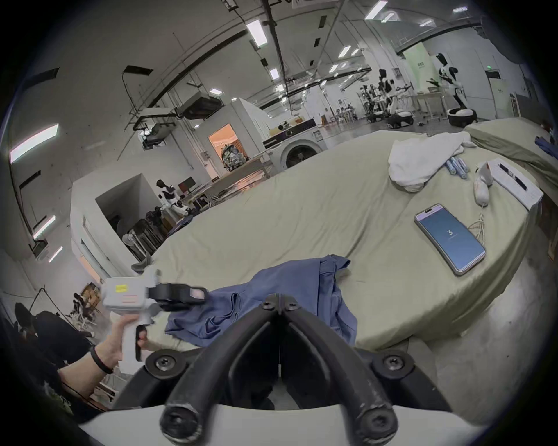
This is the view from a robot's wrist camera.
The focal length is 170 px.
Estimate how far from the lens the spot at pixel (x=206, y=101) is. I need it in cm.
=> The depth is 431.5 cm.
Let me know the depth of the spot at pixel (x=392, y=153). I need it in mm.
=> Roughly 496 mm.
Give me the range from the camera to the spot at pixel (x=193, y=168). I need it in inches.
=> Its depth is about 235.2 in.
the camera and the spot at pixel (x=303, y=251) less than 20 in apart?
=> yep
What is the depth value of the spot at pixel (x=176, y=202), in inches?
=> Approximately 148.1 in.
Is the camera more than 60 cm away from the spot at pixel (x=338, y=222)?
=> nope
